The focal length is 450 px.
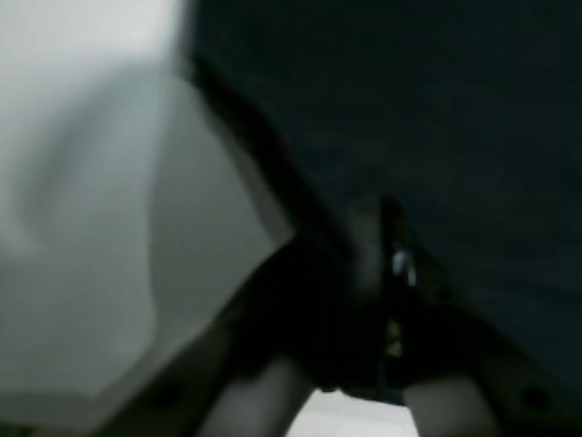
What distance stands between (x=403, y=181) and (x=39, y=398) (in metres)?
0.14

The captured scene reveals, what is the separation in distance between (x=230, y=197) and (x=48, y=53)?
0.08 meters

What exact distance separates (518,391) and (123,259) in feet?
0.46

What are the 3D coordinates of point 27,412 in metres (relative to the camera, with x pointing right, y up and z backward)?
(-0.085, -0.063, -0.158)

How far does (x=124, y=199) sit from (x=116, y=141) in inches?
0.80

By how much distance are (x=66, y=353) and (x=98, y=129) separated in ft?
0.25

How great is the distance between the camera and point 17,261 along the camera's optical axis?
6.40 inches

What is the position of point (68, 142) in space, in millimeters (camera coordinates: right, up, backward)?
(-74, 26, -166)

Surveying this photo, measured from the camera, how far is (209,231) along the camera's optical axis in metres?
0.17

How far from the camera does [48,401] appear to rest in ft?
0.52

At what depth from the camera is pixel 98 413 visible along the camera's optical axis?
16.1cm

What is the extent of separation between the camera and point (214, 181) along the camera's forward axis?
16.5 centimetres

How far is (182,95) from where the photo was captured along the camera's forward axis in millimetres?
168

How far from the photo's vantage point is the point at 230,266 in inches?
6.59

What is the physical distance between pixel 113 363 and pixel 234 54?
4.40 inches

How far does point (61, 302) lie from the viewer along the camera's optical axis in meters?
0.16

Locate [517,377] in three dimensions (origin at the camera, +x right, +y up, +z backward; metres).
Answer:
(0.033, -0.023, -0.061)

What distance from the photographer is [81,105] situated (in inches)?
6.57
